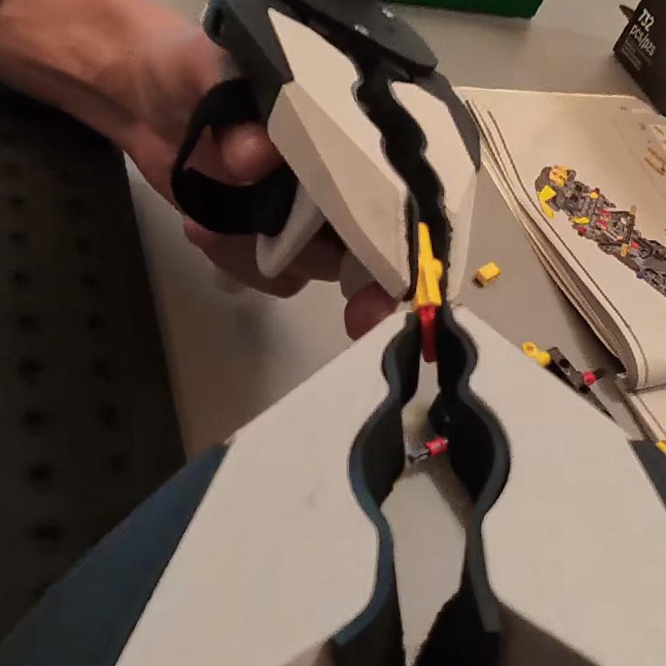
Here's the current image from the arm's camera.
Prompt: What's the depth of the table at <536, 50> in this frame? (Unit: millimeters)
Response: Around 551mm.

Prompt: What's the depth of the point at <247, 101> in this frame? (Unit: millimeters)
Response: Around 204mm.

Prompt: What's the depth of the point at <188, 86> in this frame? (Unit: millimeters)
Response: Around 262mm.

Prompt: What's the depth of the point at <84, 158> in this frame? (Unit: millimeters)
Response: Around 335mm.

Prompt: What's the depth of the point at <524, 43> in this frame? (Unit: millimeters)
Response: Around 553mm.

